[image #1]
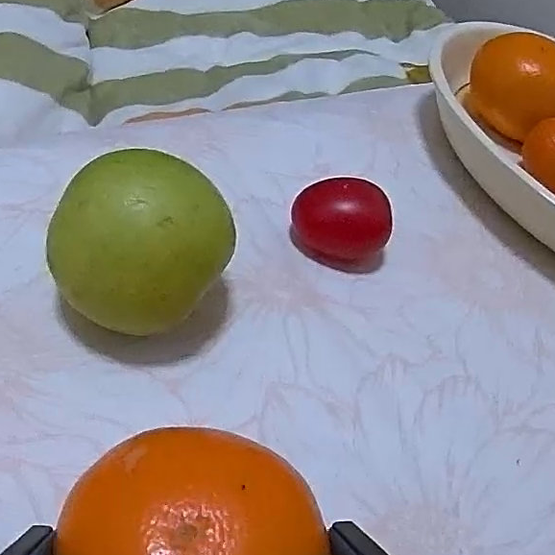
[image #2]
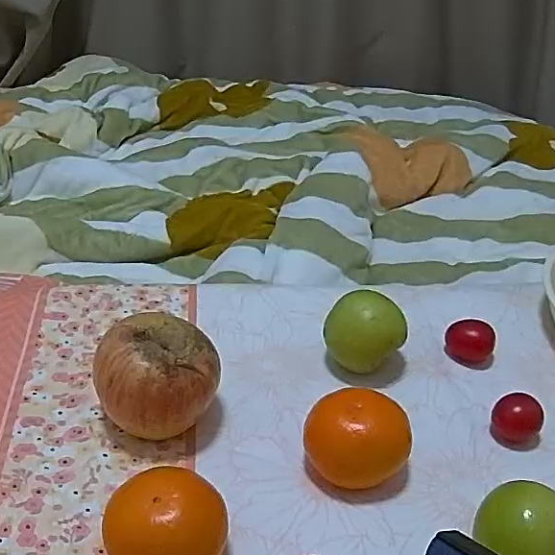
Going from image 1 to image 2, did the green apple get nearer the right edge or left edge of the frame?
right edge
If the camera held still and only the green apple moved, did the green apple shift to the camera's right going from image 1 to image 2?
yes
